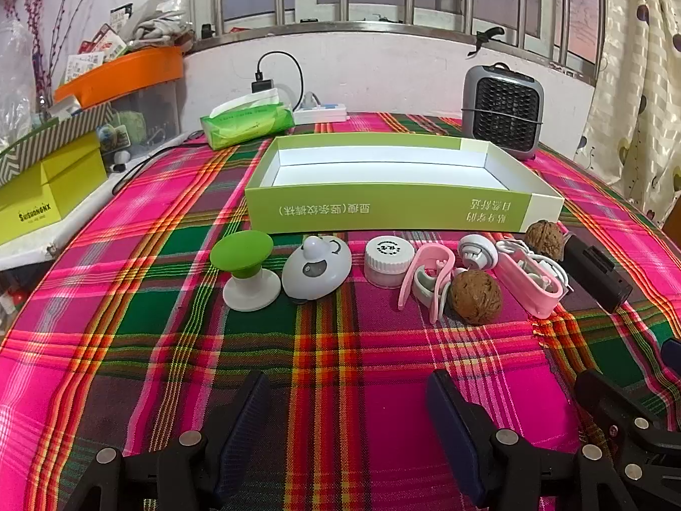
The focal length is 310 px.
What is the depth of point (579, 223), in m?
0.240
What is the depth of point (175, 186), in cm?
29.8
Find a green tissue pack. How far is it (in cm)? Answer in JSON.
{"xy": [230, 128], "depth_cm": 37.7}
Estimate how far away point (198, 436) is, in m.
0.072
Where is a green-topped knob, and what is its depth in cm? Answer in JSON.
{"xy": [252, 288], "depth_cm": 15.7}
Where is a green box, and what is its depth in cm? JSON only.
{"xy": [341, 184], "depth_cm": 18.2}
